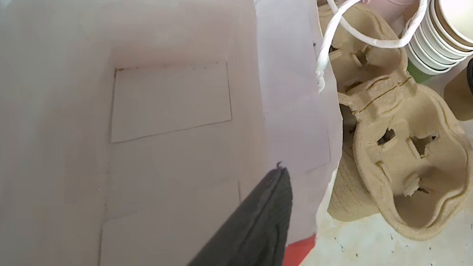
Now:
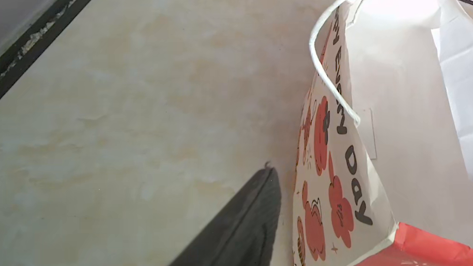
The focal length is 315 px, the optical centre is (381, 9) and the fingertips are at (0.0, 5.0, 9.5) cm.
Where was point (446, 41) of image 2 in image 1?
out of view
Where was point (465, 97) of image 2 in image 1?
[279, 54]
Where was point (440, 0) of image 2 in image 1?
out of view
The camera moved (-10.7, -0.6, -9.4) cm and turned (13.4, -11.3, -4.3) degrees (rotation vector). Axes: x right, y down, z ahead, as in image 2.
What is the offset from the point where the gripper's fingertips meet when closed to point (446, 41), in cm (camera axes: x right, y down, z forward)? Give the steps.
In image 1: out of view, so can't triangulate
Estimated depth ≈ 33.4 cm
Right of the camera = (x − centre x) × depth / focal length = (446 − 381) × 33.4 / 315 = 6.9 cm
Down from the camera = (y − centre y) × depth / focal length = (41 − 9) × 33.4 / 315 = 3.4 cm
Offset = (right, down, depth) − fingertips = (6.9, 3.4, 33.4) − (0.0, 5.0, 9.5) = (6.9, -1.6, 23.9) cm
Is that point where the fingertips would close? no
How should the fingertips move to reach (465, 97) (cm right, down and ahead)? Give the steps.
In image 1: (279, 54)
Lens distortion: small
Without the rotation = (279, 54) rotated by (-13.4, 11.3, 4.3) degrees = (335, 124)
Shift in x = 335 − 465 = -130 px
Pixels from centre = 335 − 381 = -46 px
Depth = (focal length × move right − pixels from centre × move ahead) / shift = (315 × (-10.7) − (-46) × (-9.4)) / (-130) = (-3370.5 − 432.4) / (-130) = -3802.9 / (-130) = 29.3 cm
Right of the camera ≈ 7.8 cm
Down from the camera ≈ 7.7 cm
Offset = (right, down, depth) − fingertips = (7.8, 7.7, 29.3) − (0.0, 5.0, 9.5) = (7.8, 2.7, 19.8) cm
Is that point where the fingertips would close? no
